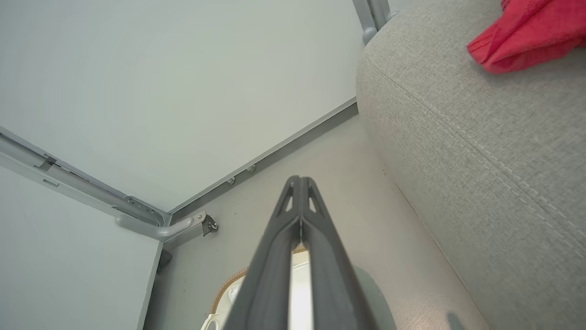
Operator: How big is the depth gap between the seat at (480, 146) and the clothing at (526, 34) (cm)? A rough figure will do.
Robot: about 4 cm
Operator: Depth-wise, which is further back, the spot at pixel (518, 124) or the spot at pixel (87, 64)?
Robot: the spot at pixel (87, 64)
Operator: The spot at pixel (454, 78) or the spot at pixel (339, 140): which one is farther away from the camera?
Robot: the spot at pixel (339, 140)
